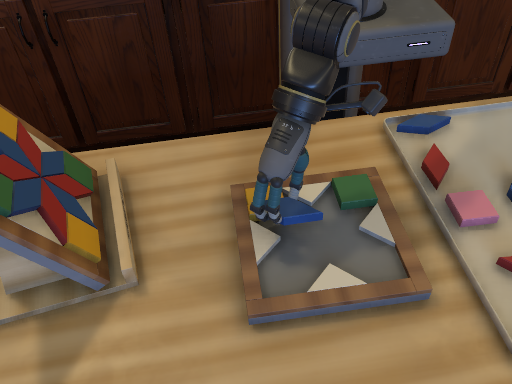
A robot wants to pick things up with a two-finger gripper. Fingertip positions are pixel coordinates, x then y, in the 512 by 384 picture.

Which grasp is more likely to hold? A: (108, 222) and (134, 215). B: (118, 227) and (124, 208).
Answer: A

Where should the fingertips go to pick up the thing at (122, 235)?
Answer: [[108, 221], [134, 214]]

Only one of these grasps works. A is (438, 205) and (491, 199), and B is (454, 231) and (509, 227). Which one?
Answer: A

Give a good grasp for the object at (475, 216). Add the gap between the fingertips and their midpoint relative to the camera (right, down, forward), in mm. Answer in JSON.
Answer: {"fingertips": [[443, 211], [496, 208]], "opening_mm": 74, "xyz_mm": [296, 25, 656]}

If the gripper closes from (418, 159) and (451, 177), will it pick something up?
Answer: Yes

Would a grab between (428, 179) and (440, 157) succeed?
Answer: No

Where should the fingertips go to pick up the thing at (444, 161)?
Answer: [[415, 161], [453, 174]]

